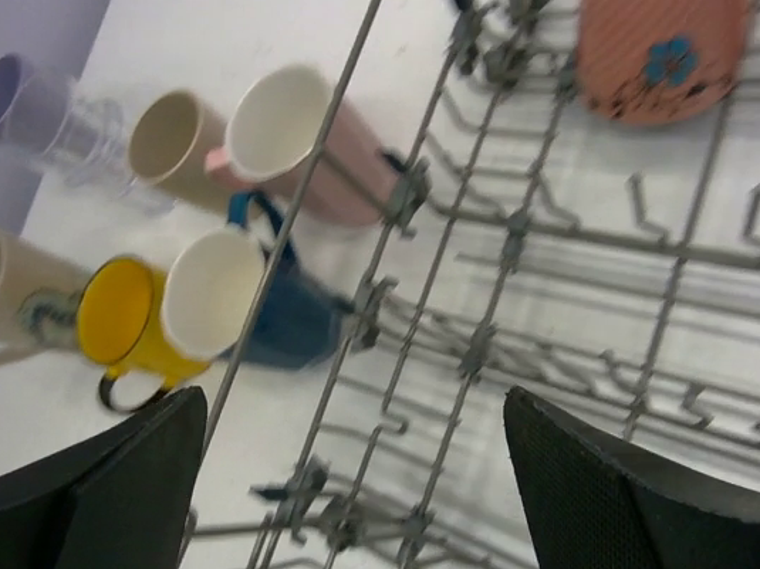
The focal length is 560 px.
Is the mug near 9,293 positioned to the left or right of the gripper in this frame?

Left.

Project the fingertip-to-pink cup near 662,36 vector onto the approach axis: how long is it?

18.1 centimetres.

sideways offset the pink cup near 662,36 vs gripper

Right: 14.1 centimetres.

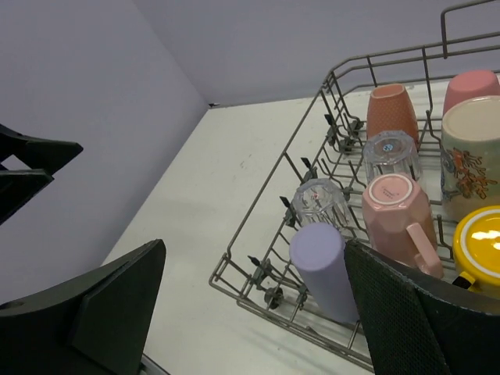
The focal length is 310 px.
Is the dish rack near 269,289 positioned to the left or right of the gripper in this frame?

Right.

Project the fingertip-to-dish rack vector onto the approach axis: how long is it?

11.2 centimetres.

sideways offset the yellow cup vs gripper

Right: 22.0 centimetres.

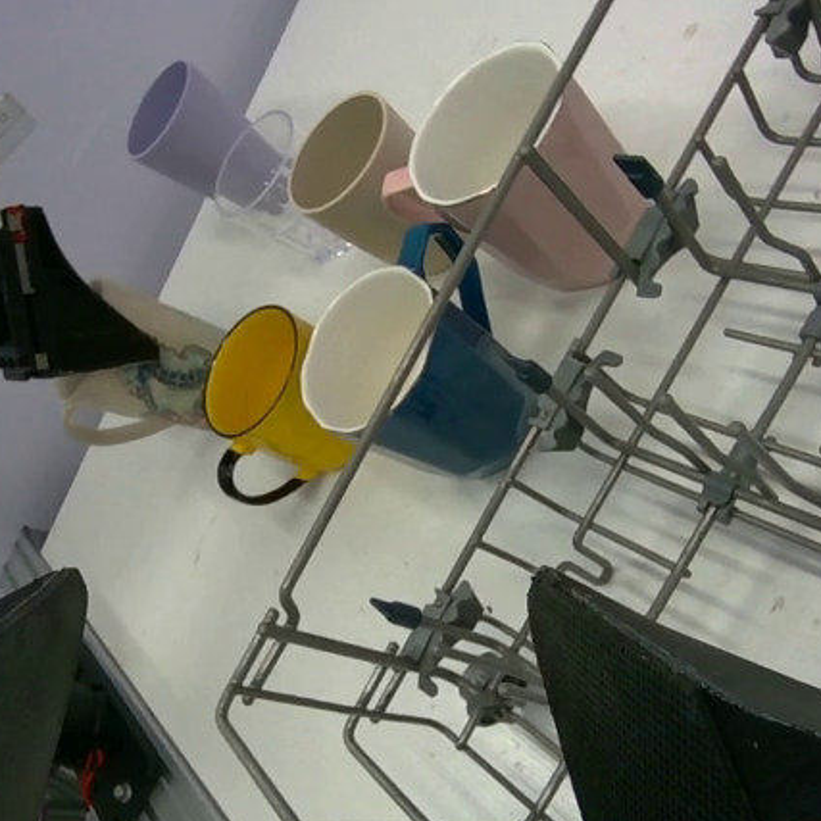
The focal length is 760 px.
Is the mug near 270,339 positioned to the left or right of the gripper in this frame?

Left.

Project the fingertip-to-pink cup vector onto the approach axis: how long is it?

29.1 centimetres.

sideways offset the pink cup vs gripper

Right: 8.5 centimetres.

